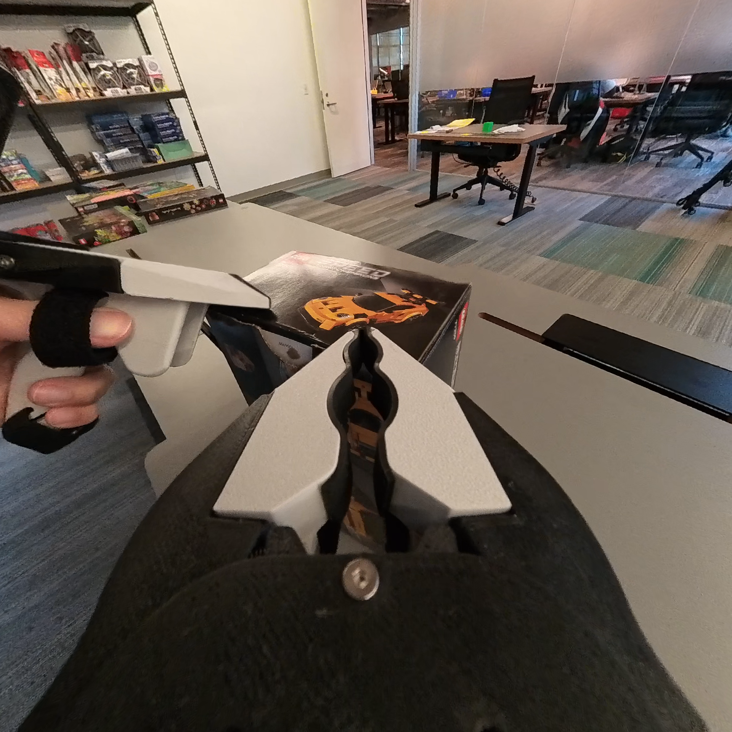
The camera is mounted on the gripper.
How far away does the spot at (398, 5) sit from the point where this was shot?
4.21 meters.
Let me check the distance from the spot at (646, 194) to the desk at pixel (479, 136).
2.06 meters.
Camera distance of the black flat panel at pixel (633, 356)?
0.49 meters.
the depth at the desk at pixel (479, 136)?
2.61 meters.
Along the viewing direction, how far away is the spot at (90, 197)?
1.53 meters.
Give the depth of the spot at (487, 298) relative to the camera.
0.64 meters.
